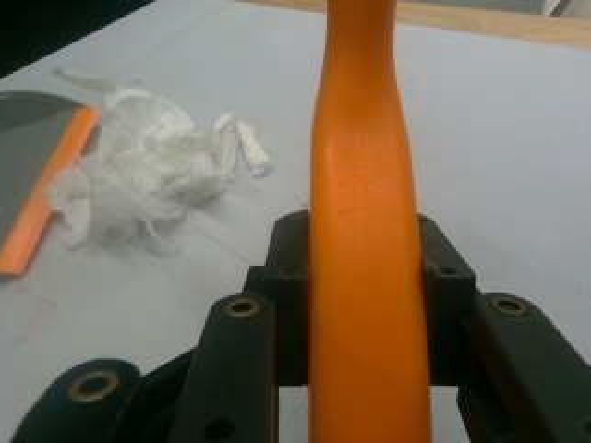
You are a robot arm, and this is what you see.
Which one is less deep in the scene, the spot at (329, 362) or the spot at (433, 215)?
spot at (329, 362)
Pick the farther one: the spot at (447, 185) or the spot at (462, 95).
spot at (462, 95)
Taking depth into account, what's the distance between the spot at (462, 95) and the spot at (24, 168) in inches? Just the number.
13.1
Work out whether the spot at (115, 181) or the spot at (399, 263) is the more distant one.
spot at (115, 181)
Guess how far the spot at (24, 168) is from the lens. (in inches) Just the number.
12.1
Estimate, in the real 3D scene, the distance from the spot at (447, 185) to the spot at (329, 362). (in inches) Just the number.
7.7
